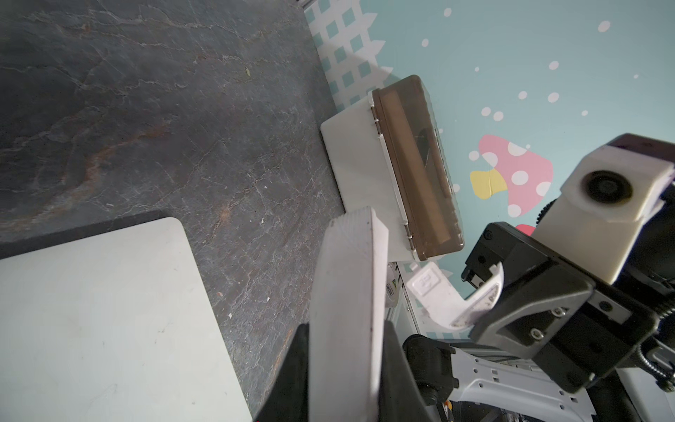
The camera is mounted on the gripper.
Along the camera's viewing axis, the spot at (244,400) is 24.4 cm out.
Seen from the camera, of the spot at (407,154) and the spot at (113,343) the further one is the spot at (407,154).
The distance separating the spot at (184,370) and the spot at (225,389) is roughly 4.9 cm.
